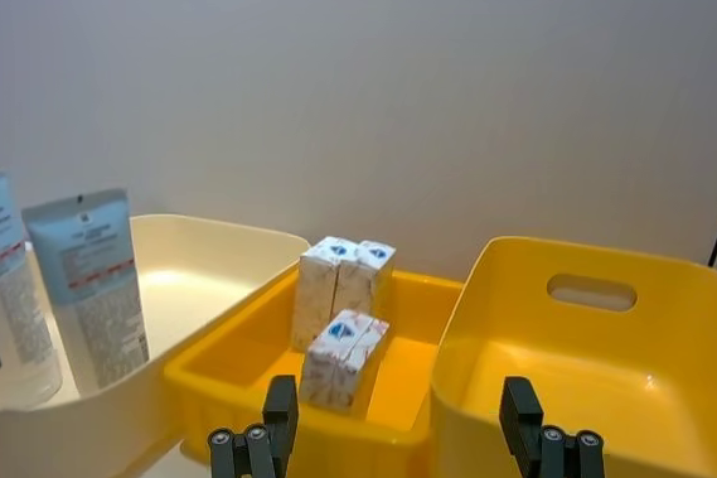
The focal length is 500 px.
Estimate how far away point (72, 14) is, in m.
0.561
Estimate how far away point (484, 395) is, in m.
0.442
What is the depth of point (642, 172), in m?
0.421
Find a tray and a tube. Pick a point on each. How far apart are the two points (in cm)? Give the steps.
Tray: at (344, 457), depth ≈ 29.7 cm
Tube: at (81, 232), depth ≈ 31.4 cm
Gap across the image ≈ 21.8 cm
Depth gap = 31.4 − 29.7 = 1.7 cm
Straight-line distance = √(gap across the image² + depth gap²) = √(21.8² + 1.7²) = 21.9 cm
